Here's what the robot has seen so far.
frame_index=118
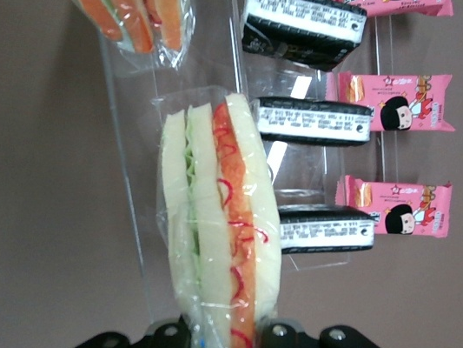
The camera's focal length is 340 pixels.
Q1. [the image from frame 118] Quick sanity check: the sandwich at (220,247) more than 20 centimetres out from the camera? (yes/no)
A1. No

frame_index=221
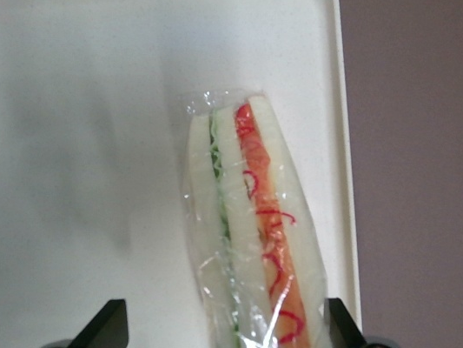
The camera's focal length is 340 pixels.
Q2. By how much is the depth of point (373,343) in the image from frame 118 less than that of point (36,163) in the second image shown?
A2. 10.8 centimetres

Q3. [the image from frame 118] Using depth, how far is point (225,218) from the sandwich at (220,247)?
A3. Approx. 1.0 centimetres

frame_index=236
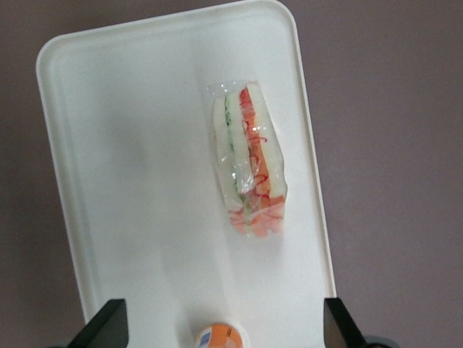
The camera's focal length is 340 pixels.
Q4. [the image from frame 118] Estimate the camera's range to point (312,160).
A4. Approx. 35.1 centimetres

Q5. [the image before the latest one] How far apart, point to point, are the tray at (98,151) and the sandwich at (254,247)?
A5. Approx. 12.2 centimetres

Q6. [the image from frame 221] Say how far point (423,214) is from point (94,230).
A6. Approx. 21.2 centimetres

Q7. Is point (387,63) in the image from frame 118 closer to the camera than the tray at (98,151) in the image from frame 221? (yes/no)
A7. No

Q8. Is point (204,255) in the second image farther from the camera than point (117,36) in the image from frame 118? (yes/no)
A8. No

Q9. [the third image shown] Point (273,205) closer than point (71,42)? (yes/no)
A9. Yes

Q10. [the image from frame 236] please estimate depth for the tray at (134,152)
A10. Approx. 35.6 centimetres

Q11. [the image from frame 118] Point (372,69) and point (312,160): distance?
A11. Approx. 11.6 centimetres

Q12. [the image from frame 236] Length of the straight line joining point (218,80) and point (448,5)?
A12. Approx. 24.0 centimetres

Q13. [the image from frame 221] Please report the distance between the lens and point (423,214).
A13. Approx. 21.3 centimetres

